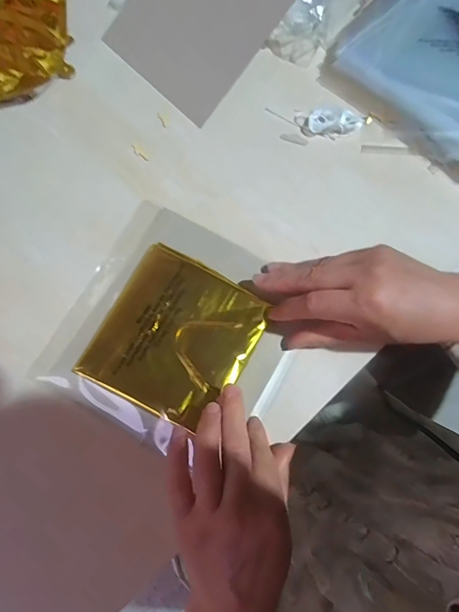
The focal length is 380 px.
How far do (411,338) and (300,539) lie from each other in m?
0.220

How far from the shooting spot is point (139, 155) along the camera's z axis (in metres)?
0.395

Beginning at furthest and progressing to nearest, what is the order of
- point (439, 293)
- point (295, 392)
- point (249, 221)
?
point (249, 221) → point (295, 392) → point (439, 293)

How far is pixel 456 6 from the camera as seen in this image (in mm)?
450

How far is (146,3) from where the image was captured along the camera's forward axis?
1.457 ft

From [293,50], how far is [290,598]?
0.548 meters

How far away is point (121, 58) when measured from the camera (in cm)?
43.8

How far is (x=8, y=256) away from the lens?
1.159ft

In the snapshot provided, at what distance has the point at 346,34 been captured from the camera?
1.452ft

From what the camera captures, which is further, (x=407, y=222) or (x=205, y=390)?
(x=407, y=222)

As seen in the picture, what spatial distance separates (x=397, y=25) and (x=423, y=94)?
88mm

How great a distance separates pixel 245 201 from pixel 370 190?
127mm

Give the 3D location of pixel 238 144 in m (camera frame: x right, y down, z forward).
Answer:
(0.007, -0.164, 0.412)

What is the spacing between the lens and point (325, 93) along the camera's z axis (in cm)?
42.9

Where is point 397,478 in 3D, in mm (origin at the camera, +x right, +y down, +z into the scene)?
(156, 162, 357)

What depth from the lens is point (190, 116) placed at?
0.418 metres

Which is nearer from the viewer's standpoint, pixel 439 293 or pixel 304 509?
pixel 439 293

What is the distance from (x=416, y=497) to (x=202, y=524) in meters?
0.188

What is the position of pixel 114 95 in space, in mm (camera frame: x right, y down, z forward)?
(-123, -221, 419)

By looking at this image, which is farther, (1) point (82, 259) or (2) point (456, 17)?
(2) point (456, 17)

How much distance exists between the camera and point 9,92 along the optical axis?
15.97 inches

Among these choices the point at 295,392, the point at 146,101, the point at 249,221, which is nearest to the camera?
the point at 295,392

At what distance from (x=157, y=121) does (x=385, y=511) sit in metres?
0.428
